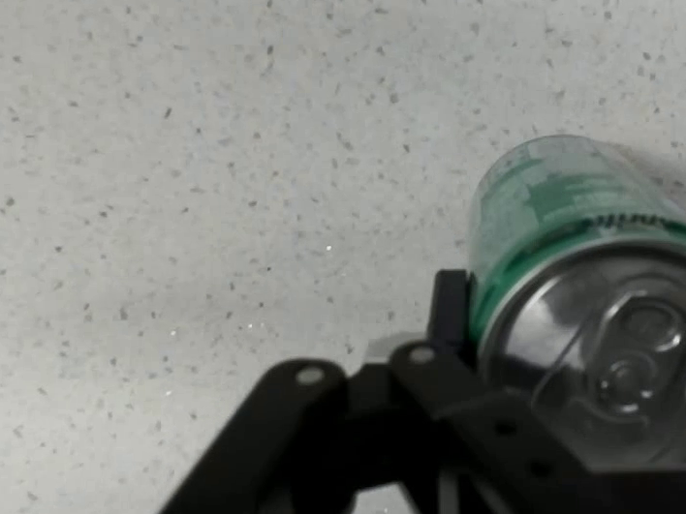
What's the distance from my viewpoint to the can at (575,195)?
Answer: 143 mm.
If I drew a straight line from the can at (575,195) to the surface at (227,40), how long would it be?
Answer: 128 mm.
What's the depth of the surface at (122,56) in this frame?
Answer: 230 mm.
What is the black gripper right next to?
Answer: A drinks can
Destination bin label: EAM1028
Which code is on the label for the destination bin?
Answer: EAM1028
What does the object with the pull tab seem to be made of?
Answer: It seems to be made of metal.
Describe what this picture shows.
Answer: A green and silver drinks can lies on a pale speckled surface at the right, with a black robotic gripper reaching in from the bottom.
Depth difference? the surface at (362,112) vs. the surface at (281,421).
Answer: 117 mm.
